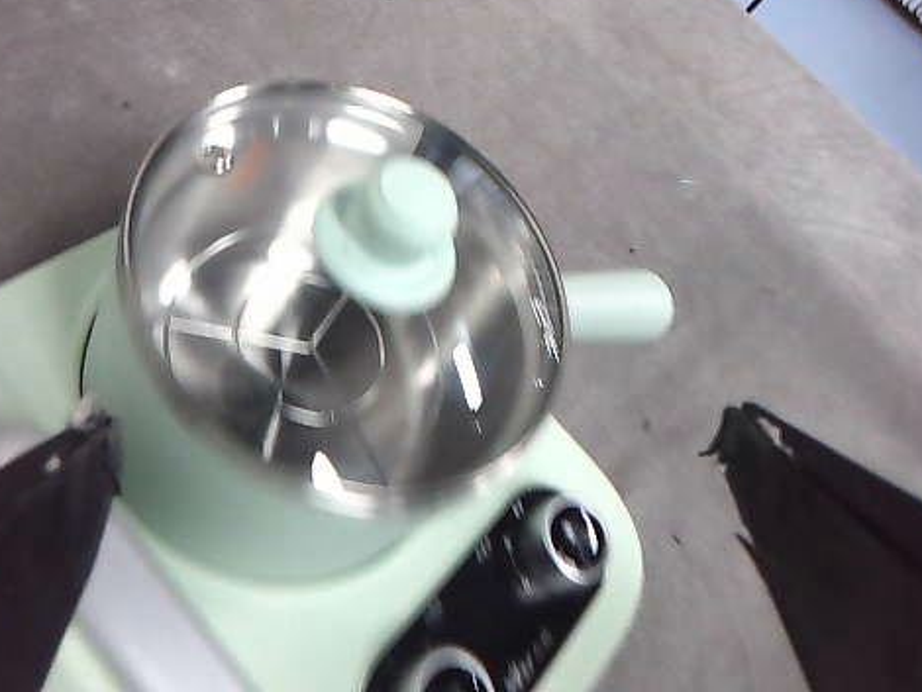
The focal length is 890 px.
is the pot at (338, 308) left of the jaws Yes
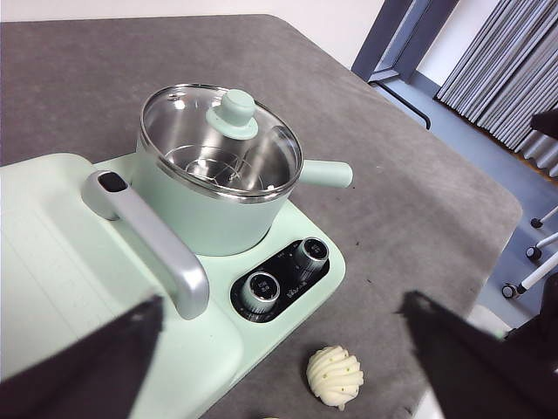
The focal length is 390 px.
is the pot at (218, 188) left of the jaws Yes
